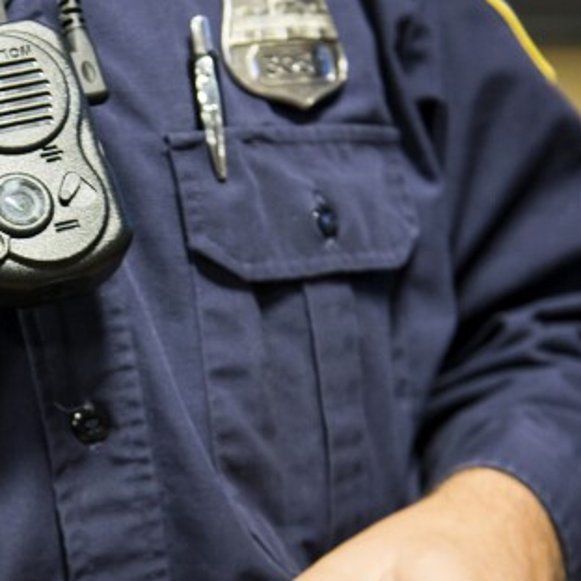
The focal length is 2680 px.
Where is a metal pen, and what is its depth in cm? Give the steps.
Position in the image: (209, 94)
Opposite edges: (198, 15), (222, 181)
Size in pixels = sqrt((222 - 198)^2 + (181 - 15)^2) = 168 px
Real size: about 5.8 cm
Distance from the camera = focal length * real size / size in pixels = 2680 * 5.8 / 168 = 92.5 cm
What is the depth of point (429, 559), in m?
0.91
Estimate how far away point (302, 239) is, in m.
0.95
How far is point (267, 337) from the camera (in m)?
0.94
